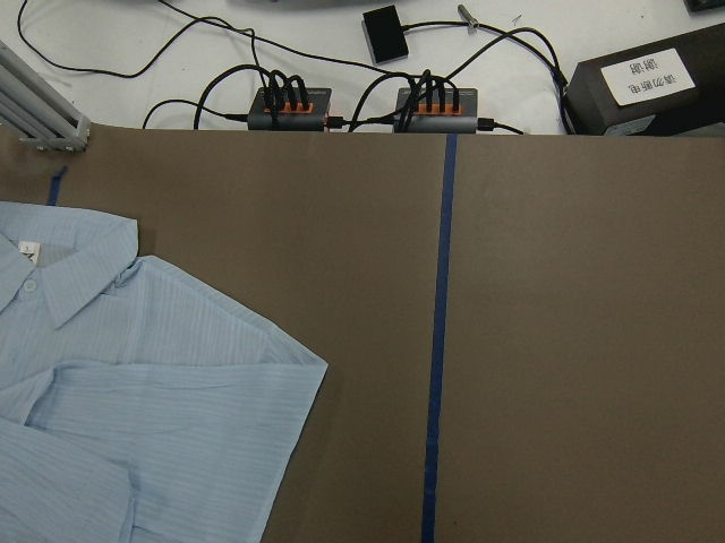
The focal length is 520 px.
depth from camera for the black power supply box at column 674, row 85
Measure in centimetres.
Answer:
53 centimetres.
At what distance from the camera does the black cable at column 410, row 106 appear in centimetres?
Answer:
56 centimetres.
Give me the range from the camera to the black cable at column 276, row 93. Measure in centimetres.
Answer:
60 centimetres.
